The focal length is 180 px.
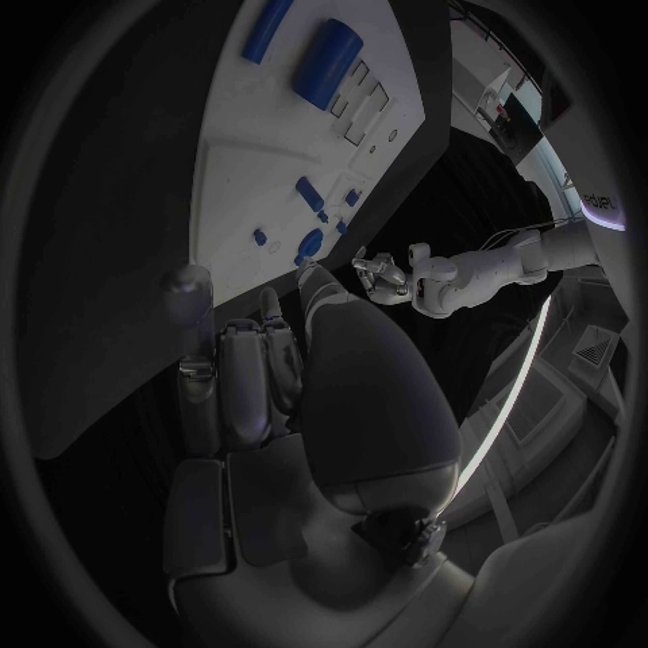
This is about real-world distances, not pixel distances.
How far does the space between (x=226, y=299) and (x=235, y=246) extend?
116 millimetres

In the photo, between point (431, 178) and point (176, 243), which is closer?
point (176, 243)

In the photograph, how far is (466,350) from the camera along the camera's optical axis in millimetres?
850

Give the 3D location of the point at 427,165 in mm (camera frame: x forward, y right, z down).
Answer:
(479, 383, -447)

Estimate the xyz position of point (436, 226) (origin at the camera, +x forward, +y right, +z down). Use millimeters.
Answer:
(904, 716, -473)

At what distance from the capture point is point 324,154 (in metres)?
0.194

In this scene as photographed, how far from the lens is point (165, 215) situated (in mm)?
117

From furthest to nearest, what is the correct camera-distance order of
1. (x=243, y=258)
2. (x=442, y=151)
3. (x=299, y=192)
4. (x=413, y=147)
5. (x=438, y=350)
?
(x=438, y=350) → (x=442, y=151) → (x=413, y=147) → (x=243, y=258) → (x=299, y=192)

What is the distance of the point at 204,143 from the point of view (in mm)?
95

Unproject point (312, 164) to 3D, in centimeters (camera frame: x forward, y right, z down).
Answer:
(17.9, -0.7, -14.8)

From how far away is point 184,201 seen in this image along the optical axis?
124 millimetres

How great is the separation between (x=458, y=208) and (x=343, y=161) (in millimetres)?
1225

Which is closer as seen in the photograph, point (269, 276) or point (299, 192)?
point (299, 192)

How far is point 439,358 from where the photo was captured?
84.6 centimetres

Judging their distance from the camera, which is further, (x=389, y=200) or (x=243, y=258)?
(x=389, y=200)

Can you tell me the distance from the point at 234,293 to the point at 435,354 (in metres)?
0.963

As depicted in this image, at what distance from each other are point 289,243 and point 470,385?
1192 mm

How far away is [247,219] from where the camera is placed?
0.582 feet

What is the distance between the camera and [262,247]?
10.19 inches

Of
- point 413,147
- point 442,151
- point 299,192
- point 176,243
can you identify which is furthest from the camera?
point 442,151

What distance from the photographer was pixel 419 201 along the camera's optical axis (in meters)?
0.912

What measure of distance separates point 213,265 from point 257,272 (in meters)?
0.099

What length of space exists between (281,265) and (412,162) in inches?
16.95
